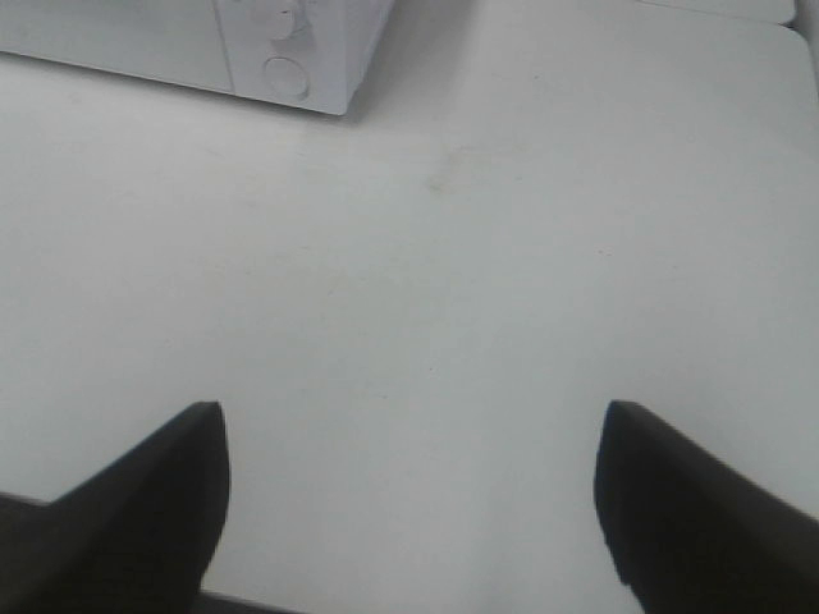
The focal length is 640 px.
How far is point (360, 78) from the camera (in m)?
0.51
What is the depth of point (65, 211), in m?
0.46
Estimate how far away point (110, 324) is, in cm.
41.1
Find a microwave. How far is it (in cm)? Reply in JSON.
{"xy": [300, 54], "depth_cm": 45.5}
